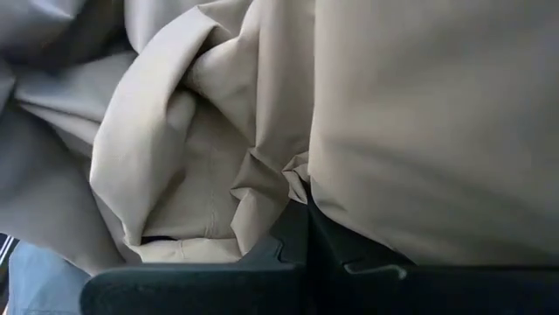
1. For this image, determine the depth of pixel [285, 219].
About 8.2 cm from the camera.
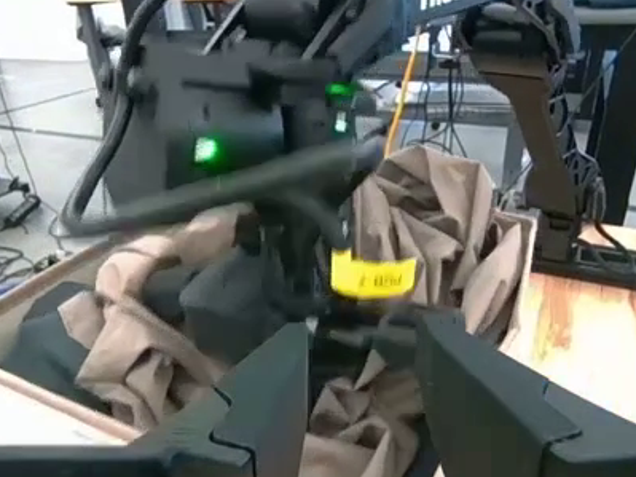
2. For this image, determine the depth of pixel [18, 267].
About 226.4 cm from the camera.
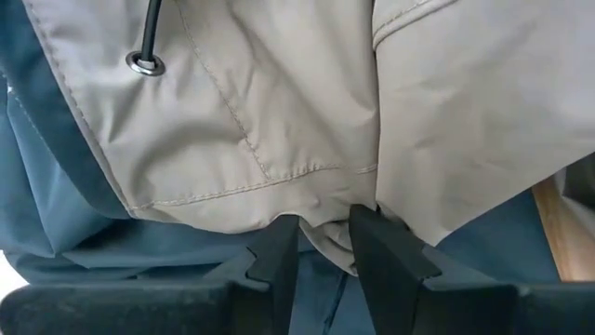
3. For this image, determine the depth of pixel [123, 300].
About 3.3 cm from the camera.
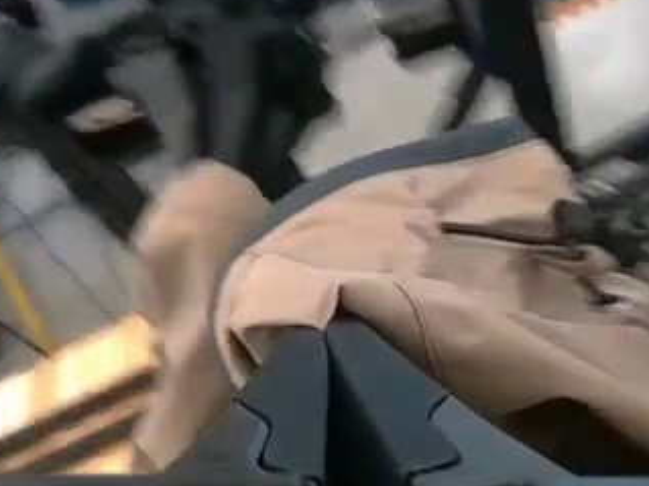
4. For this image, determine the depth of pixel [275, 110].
About 23.4 cm from the camera.
